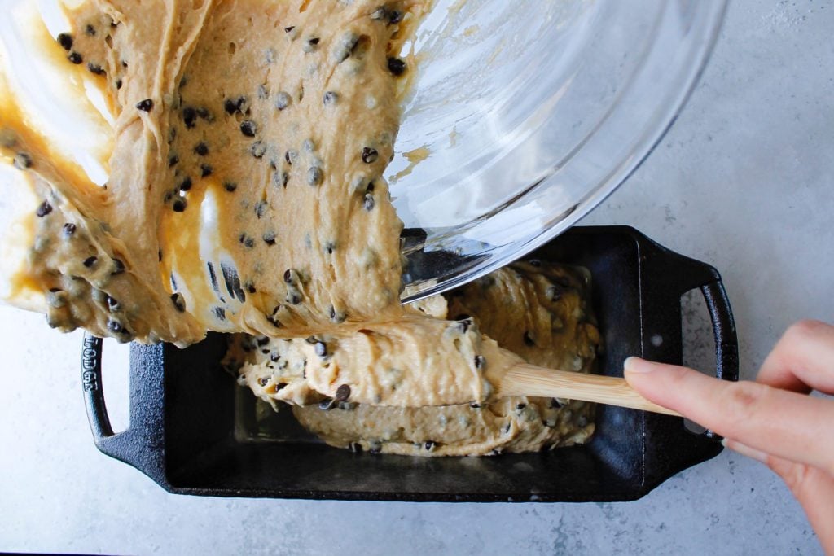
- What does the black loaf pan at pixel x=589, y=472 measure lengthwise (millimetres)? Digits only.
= 304
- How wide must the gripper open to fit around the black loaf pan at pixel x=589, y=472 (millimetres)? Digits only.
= 125
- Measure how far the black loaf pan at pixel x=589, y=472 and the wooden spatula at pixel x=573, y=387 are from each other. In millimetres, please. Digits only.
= 86
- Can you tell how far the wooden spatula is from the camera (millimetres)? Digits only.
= 421
